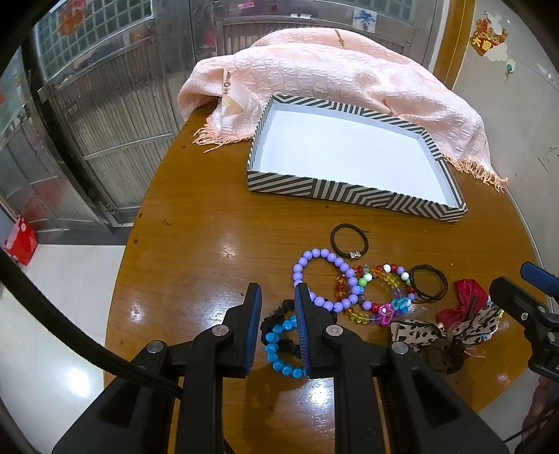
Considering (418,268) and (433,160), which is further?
(433,160)

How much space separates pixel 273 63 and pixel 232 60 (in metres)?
0.079

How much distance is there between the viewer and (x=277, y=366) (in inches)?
6.29

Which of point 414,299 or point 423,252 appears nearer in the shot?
point 414,299

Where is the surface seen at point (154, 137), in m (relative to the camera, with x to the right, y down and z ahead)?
(-0.528, -0.408, 0.726)

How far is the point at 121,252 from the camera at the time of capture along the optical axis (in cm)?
107.2

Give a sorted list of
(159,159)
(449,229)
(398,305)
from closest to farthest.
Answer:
(398,305), (449,229), (159,159)

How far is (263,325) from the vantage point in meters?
0.177

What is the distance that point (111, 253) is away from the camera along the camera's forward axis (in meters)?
1.062

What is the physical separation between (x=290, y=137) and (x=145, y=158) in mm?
828

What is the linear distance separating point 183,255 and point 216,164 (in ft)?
0.498

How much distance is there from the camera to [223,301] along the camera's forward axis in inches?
7.80

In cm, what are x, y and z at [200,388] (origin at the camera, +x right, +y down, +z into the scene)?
(-2.4, 4.6, 4.8)

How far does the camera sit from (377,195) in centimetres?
24.2

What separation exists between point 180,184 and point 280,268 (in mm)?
187

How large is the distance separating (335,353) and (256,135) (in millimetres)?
287

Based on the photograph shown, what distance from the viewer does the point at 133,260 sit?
0.704ft

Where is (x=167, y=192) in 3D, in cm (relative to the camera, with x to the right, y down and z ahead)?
(-15.9, -5.9, 27.0)

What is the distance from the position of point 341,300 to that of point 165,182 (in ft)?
0.924

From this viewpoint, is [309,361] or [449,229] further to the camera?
[449,229]

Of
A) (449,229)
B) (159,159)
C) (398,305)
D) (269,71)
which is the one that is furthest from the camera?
(159,159)

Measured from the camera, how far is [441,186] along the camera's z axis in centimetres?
29.7

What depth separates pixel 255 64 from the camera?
30.5 cm
